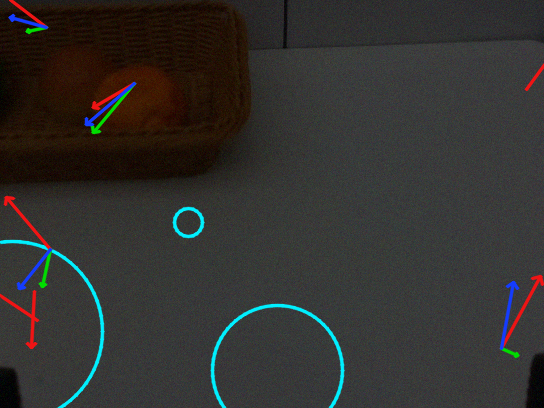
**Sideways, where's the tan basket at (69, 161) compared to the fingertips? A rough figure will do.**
left 0.14 m

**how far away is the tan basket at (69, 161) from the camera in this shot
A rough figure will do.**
approximately 0.51 m

